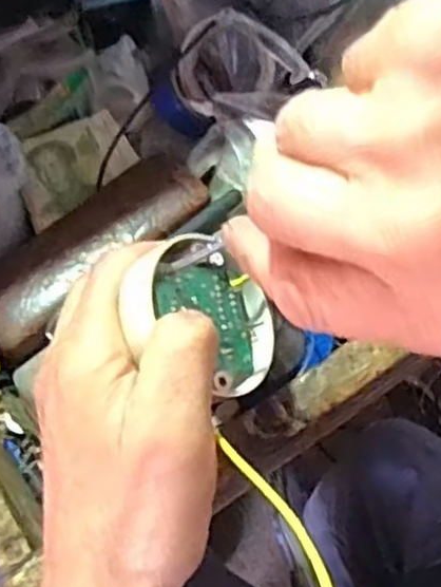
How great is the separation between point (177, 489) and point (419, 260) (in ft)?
0.362

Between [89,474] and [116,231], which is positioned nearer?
[89,474]

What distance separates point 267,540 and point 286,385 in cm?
73.8

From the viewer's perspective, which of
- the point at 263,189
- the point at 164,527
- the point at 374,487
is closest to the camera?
the point at 263,189

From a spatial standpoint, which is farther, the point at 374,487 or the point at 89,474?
the point at 374,487

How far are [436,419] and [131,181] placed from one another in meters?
0.704

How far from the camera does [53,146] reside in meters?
0.455

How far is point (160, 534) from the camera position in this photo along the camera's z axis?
0.228 metres

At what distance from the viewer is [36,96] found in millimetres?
439

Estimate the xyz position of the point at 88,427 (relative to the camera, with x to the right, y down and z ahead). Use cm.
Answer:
(-4.3, 4.4, 24.0)

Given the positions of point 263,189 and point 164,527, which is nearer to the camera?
point 263,189

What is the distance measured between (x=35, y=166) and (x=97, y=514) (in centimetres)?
26.8

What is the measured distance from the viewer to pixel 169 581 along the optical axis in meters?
0.233

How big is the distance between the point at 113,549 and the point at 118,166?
280 mm

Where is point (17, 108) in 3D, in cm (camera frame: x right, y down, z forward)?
(-12.1, -11.0, 43.2)

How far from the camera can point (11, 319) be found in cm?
39.0

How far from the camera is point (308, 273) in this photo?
0.200 metres

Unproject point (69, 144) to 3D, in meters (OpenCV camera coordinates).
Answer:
(-0.095, -0.094, 0.459)

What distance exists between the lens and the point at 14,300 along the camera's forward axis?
396mm

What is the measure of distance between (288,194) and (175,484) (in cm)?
9.7

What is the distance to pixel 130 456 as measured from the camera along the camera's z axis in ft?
0.752

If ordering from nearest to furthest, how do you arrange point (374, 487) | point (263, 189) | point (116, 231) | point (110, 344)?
point (263, 189) → point (110, 344) → point (116, 231) → point (374, 487)

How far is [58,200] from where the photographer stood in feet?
1.444
